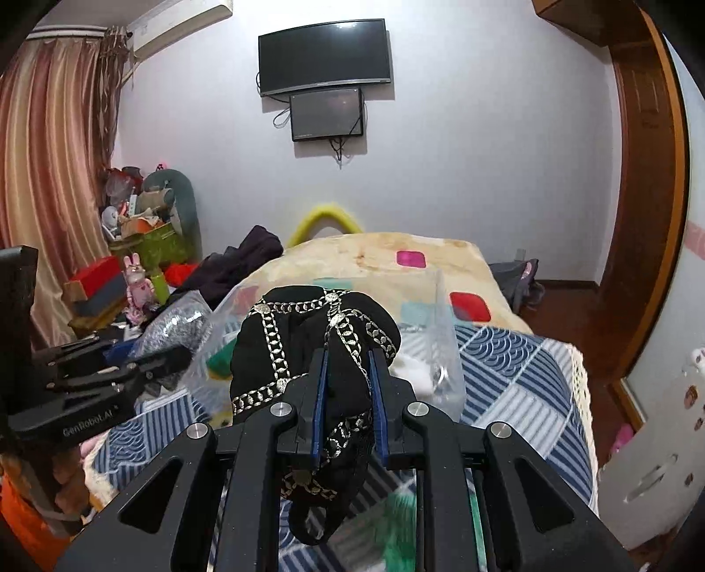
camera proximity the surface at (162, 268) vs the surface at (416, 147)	the surface at (162, 268)
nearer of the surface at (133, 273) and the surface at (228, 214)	the surface at (133, 273)
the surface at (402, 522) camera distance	0.144m
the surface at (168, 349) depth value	0.152m
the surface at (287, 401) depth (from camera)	0.081m
